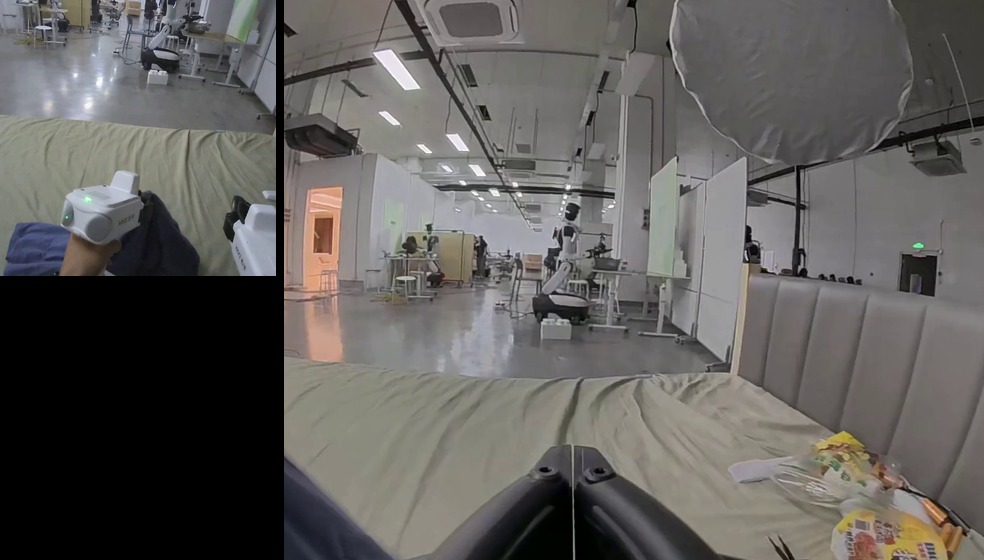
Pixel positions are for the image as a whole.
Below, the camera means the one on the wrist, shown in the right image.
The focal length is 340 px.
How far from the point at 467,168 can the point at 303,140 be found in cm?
391.8

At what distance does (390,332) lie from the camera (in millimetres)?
3038

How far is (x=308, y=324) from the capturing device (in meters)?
2.766

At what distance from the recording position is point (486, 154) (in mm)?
7130

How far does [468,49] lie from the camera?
5.137m

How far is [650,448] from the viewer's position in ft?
2.007

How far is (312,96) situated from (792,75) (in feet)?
27.351

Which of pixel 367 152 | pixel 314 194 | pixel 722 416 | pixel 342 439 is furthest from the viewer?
pixel 367 152

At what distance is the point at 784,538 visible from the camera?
0.363 meters

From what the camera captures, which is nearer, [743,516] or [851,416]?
[743,516]

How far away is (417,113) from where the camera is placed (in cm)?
595.7

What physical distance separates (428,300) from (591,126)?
16.629ft

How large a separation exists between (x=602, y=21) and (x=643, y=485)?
6.406 m

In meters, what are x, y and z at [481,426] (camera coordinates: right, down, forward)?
(-0.311, 0.306, 0.604)

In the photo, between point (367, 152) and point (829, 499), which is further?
point (367, 152)

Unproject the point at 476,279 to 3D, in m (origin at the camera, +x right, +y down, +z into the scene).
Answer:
(-3.420, -0.056, 6.800)

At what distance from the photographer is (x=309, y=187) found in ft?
15.625

